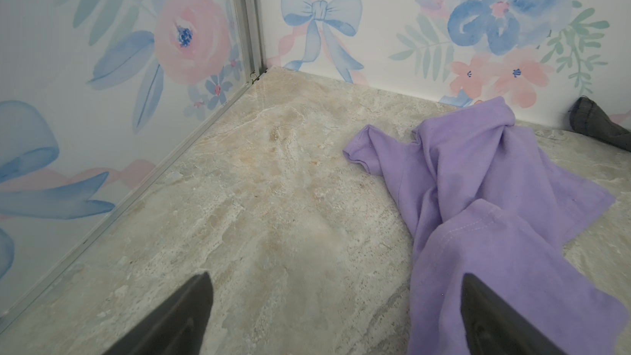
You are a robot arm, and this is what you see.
Please say distance from gripper finger tip until the cloth @ 493,209. I need it in millimeters. No need to be exact. Answer in JSON.
=> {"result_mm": 174}
